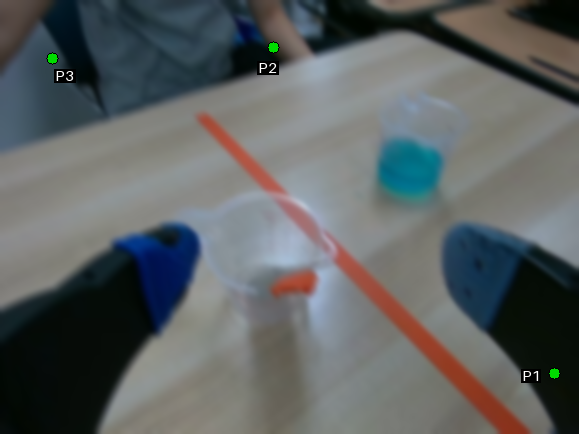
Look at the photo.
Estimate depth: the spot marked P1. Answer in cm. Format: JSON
{"estimate_cm": 7.9}
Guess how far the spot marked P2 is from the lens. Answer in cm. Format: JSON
{"estimate_cm": 90.9}
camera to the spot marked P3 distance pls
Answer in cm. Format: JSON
{"estimate_cm": 85.2}
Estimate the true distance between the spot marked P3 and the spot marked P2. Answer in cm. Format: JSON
{"estimate_cm": 53.9}
